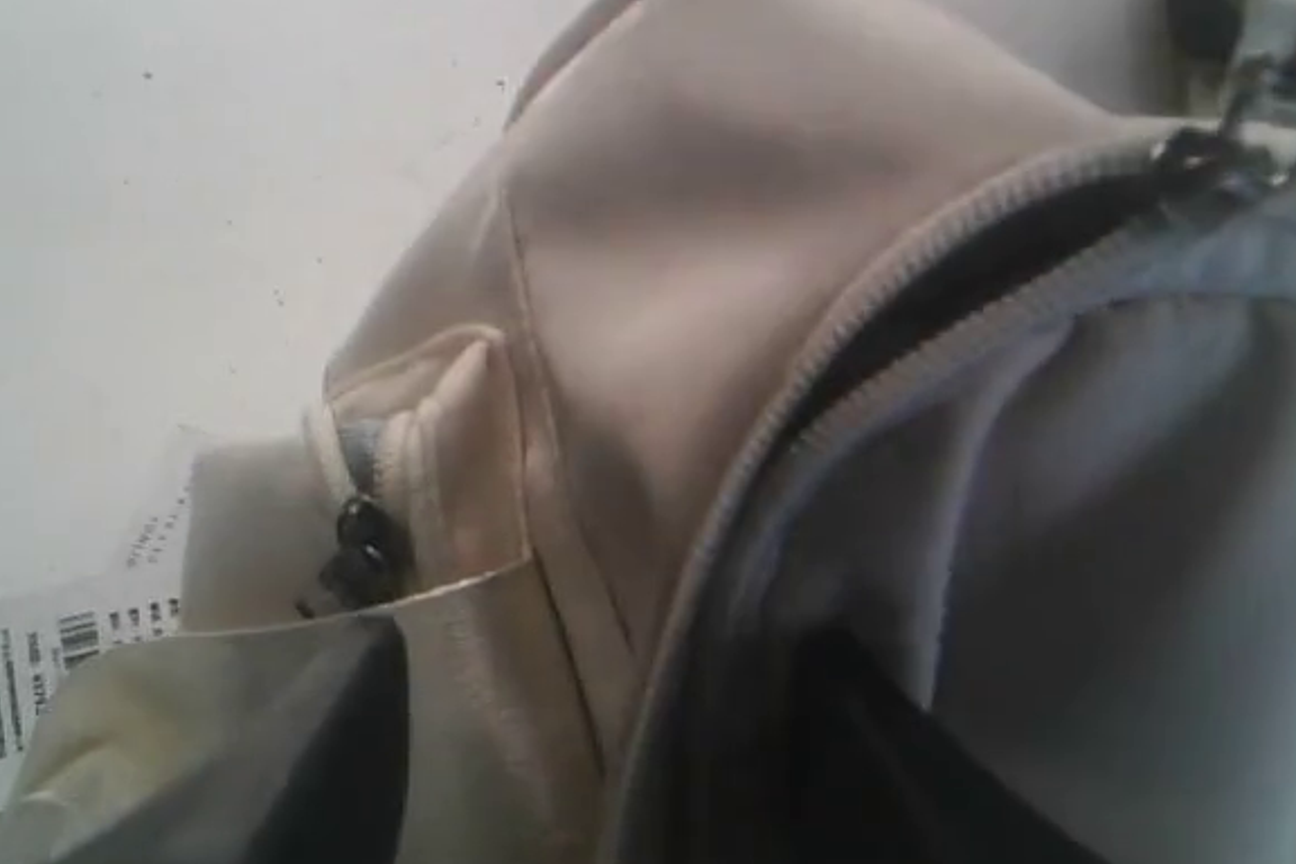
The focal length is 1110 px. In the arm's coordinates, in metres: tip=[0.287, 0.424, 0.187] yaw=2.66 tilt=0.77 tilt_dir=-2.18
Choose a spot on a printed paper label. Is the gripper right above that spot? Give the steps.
Printed paper label: at (25, 667)
Where the gripper would land: (502, 814)
Error right in the image ≈ -0.115 m
Error up in the image ≈ 0.031 m
Image right, in the arm's axes = (cos(yaw), sin(yaw)) = (cos(2.66), sin(2.66)) = (-0.886, 0.463)
Image up, in the arm's axes = (-sin(yaw), cos(yaw)) = (-0.463, -0.886)
Move = error right × image right + error up × image up = -0.115 × (-0.886, 0.463) + 0.031 × (-0.463, -0.886) = (0.088, -0.081) m
Target = tip + move = (0.287, 0.424) + (0.088, -0.081) = (0.375, 0.343) m
Length of the move = √(0.088² + (-0.081)²) = 0.120 m
Lined up (within 0.02 m)? 0.120 ≥ 0.02, so no
